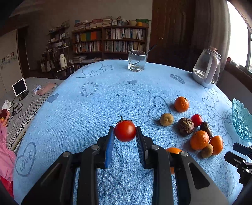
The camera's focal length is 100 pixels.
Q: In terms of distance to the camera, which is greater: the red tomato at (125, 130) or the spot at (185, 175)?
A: The red tomato at (125, 130) is deeper.
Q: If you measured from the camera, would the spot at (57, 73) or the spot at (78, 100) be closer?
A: Should be the spot at (78, 100).
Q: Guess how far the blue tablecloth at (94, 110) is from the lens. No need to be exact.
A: The camera is 192 mm from the blue tablecloth at (94, 110).
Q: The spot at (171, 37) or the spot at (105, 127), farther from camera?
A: The spot at (171, 37) is farther.
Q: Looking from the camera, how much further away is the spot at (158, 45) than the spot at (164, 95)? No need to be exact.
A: It's 1271 mm deeper.
